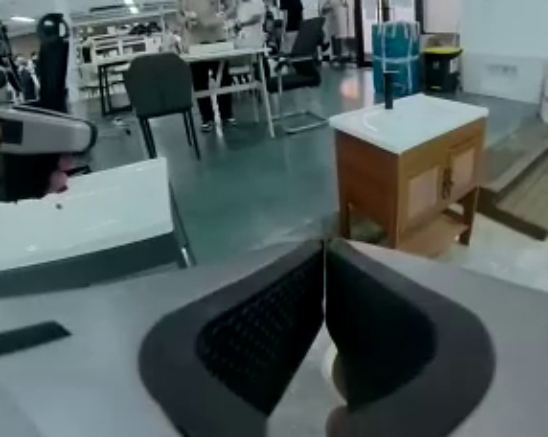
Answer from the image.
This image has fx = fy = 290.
Q1. Guess how far pixel (458,4) is from the lens. (Unit: m) Number only.
A1. 2.76

Q2. How long would a straight line from pixel (441,45) to pixel (288,75) be? (Unit: m) Number only.
A2. 2.81

Q3. What's the depth to pixel (85,209)? (Unit: m) Number only.
A3. 0.80

Q4. Along the viewing direction, how far away is pixel (522,0)? (Unit: m) Number only.
A4. 1.81

